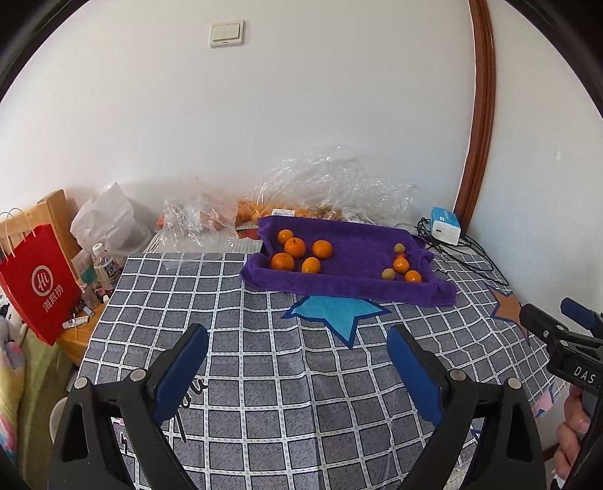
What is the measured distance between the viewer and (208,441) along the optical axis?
0.178m

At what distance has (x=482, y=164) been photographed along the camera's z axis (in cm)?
54.3

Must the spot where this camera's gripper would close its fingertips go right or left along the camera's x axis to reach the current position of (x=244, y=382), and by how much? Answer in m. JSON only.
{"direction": "left", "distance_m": 0.062}

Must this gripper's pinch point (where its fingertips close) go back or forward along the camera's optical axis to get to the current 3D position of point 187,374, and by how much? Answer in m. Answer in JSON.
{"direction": "back", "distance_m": 0.049}

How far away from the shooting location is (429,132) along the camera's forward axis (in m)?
0.547

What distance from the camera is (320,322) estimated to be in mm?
333

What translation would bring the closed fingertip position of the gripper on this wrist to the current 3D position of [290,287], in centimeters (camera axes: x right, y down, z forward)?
(-1.2, 0.7, 23.9)

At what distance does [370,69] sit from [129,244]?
814mm

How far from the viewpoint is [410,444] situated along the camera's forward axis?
0.588ft

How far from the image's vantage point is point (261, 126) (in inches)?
20.50

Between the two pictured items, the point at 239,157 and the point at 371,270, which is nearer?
the point at 371,270

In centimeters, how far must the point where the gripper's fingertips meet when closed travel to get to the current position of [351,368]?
18.4

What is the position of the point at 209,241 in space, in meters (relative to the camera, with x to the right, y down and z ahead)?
(-0.180, -0.041, 0.446)

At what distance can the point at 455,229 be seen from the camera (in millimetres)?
541

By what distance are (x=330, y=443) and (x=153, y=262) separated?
0.419 meters

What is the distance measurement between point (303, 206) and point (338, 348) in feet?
1.235

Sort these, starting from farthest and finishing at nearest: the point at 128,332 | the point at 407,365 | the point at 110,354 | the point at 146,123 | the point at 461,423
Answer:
the point at 146,123 → the point at 128,332 → the point at 110,354 → the point at 407,365 → the point at 461,423

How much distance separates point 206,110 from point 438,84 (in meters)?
0.682

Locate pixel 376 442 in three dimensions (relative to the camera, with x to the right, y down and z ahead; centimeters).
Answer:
(8.6, 19.9, 18.6)

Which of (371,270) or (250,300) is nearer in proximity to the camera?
(250,300)

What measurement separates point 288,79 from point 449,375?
640mm

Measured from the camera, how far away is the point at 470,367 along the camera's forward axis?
251mm

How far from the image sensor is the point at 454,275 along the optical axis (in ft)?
1.440

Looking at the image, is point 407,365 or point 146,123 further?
point 146,123

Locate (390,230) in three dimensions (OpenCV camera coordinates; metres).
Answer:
(0.219, -0.072, 0.520)

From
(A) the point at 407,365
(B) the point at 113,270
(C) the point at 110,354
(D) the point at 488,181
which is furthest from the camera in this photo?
(D) the point at 488,181

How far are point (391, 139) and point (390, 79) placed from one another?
187 millimetres
